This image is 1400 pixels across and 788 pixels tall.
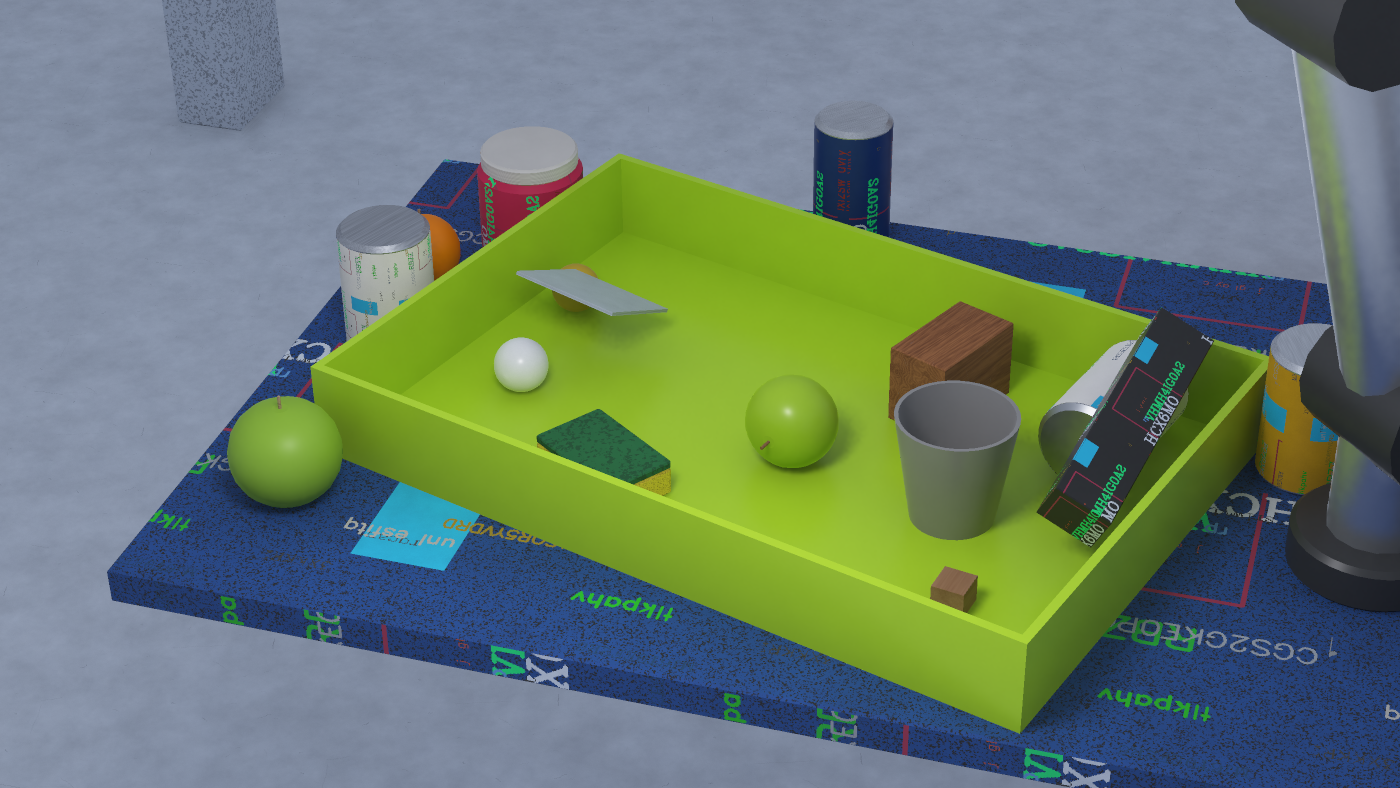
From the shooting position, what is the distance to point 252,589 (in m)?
1.794

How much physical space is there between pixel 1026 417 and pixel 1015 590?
0.218m

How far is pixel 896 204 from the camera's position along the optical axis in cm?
399.0

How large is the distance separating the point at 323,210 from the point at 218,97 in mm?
348

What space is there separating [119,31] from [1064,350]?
2.937 metres

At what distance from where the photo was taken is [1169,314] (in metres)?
1.844

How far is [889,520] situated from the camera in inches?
72.82

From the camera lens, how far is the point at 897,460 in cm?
191.3

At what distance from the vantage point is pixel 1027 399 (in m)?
1.980

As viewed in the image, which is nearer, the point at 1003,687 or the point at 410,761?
the point at 1003,687

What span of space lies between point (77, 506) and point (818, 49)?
169.3 cm

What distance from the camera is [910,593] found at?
1662 mm

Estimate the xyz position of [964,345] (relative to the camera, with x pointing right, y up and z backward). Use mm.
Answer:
(200, 37, -1924)

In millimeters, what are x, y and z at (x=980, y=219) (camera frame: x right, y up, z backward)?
(436, 271, -3947)

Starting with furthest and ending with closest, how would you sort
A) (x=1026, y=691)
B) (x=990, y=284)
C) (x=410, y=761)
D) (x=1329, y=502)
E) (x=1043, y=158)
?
(x=1043, y=158)
(x=410, y=761)
(x=990, y=284)
(x=1329, y=502)
(x=1026, y=691)

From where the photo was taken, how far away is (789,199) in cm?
400.6

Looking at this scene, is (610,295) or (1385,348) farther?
(610,295)
